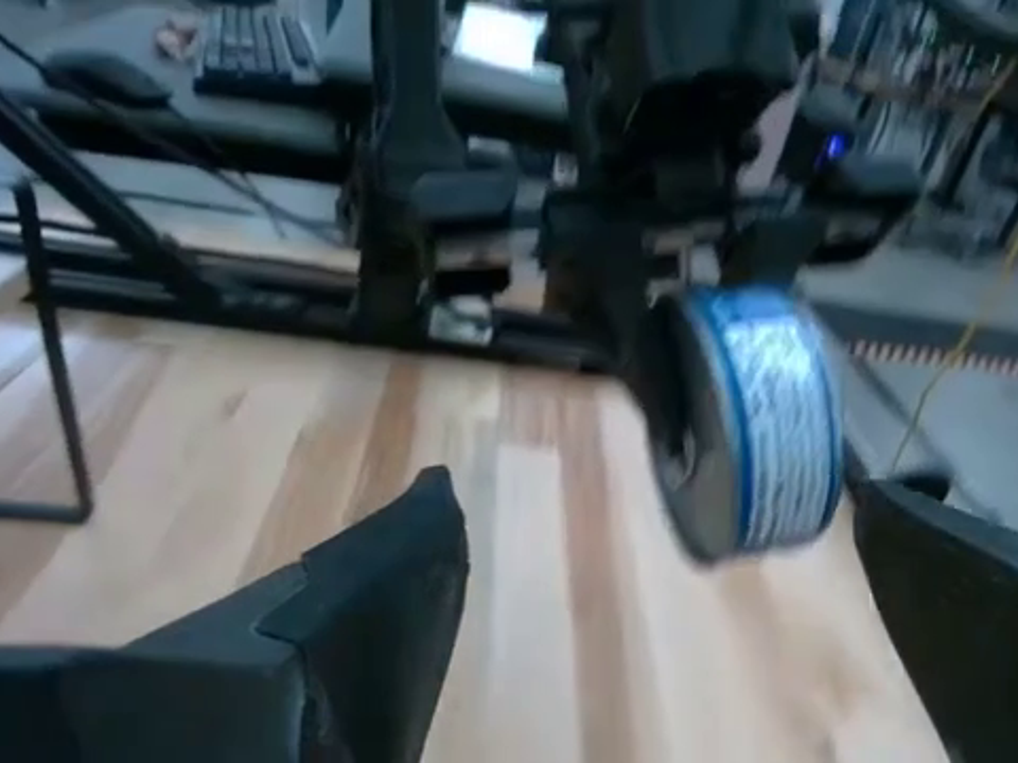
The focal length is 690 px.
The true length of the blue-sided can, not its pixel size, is 72 mm.
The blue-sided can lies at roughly 177 mm from the camera.
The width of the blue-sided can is 40 mm.
